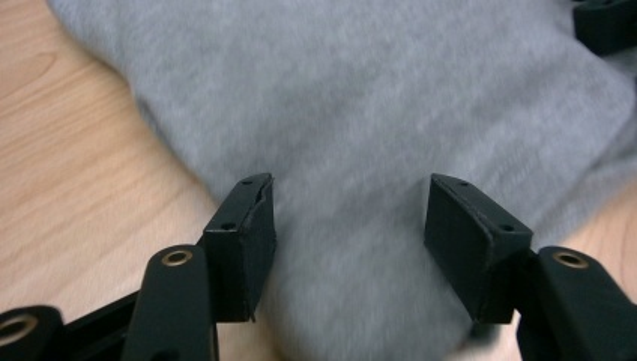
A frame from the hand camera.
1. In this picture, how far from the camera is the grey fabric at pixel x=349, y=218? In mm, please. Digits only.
95
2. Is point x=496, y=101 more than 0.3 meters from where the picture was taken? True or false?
False.
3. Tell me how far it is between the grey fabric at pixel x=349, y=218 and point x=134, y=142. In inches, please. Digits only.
3.6
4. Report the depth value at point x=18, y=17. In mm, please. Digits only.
157
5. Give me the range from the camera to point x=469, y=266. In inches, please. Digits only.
3.0
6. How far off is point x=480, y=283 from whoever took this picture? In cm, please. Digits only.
7.2
